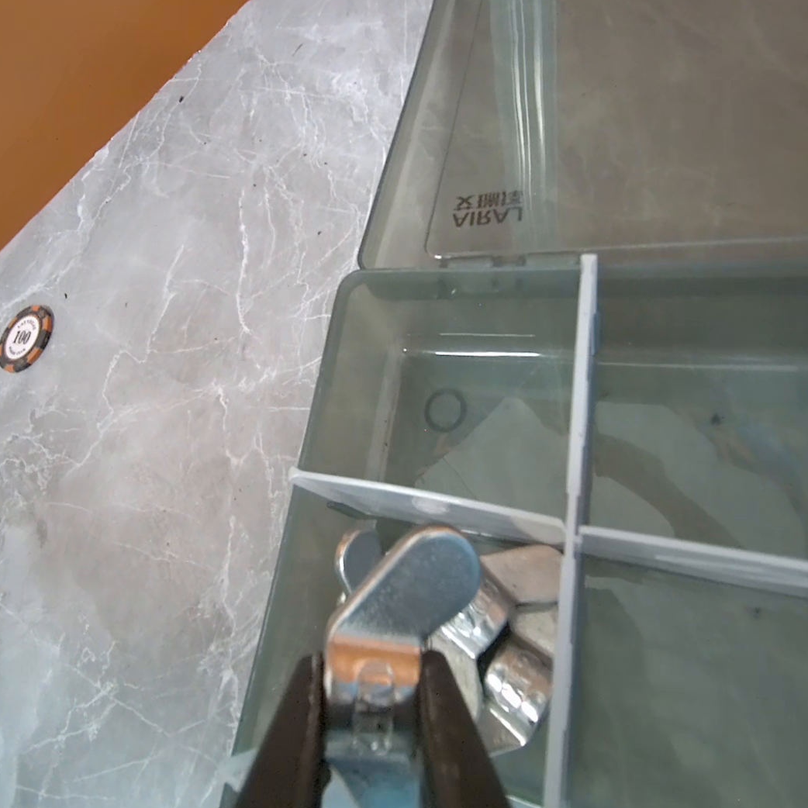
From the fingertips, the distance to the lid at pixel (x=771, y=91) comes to 22.7 centimeters.
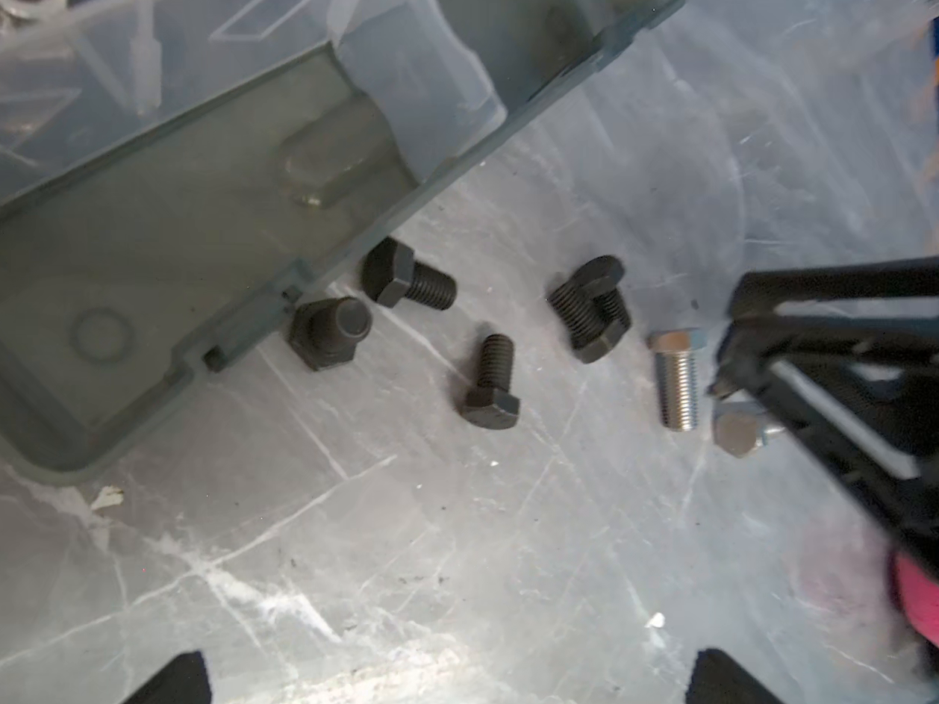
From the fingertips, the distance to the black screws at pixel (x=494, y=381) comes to 12.1 centimeters.
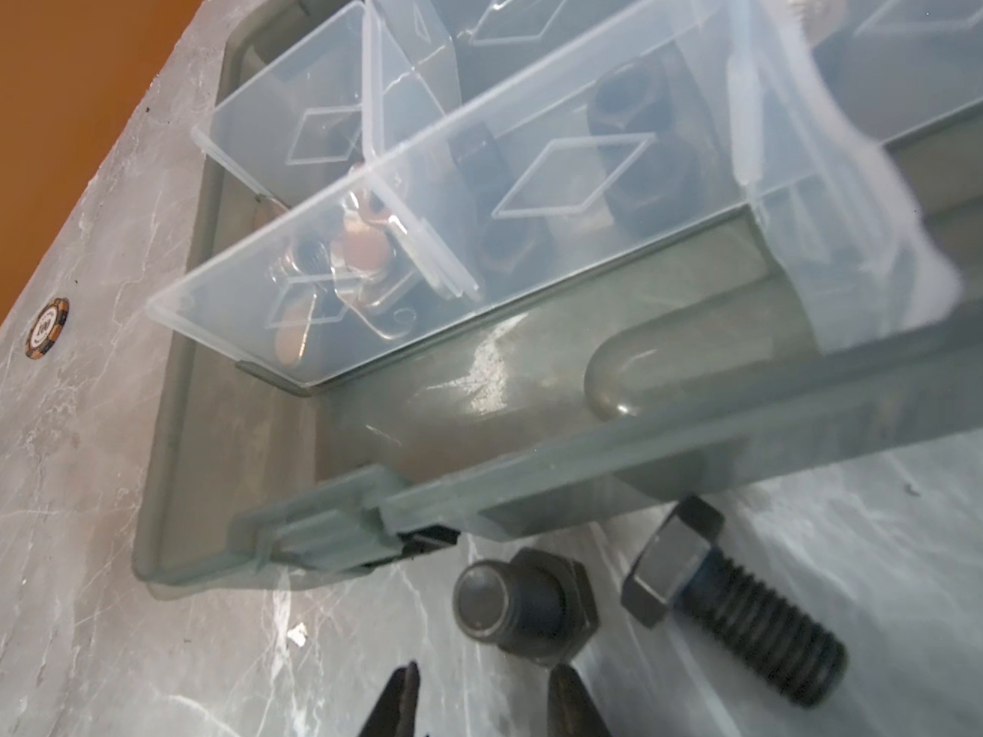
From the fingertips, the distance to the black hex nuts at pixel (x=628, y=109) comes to 11.0 centimeters.
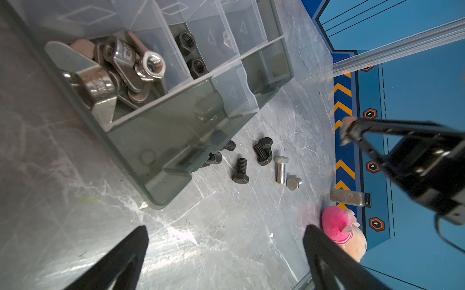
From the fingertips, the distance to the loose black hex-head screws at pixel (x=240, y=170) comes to 15.0 centimeters.
